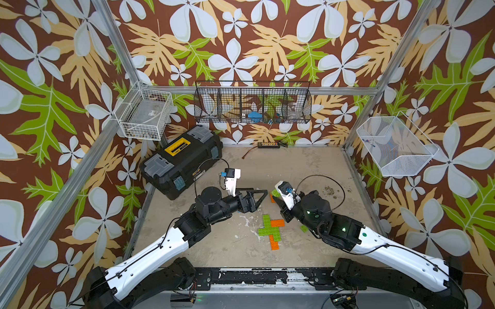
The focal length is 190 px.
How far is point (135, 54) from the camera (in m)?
0.837
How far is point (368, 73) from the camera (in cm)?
90.4
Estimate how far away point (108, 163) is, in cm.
74.5
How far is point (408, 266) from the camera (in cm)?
43.2
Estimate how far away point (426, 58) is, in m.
0.712
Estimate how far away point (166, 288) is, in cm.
59.2
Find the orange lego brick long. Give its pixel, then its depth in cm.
(274, 245), 84.2 cm
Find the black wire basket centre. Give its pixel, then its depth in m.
(233, 101), 1.004 m
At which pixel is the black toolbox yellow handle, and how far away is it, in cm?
(168, 171), 88.4 cm
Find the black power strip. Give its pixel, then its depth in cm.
(260, 145), 122.6 cm
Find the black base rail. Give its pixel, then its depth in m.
(321, 279), 0.758 m
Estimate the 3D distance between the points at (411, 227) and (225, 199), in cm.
77.3
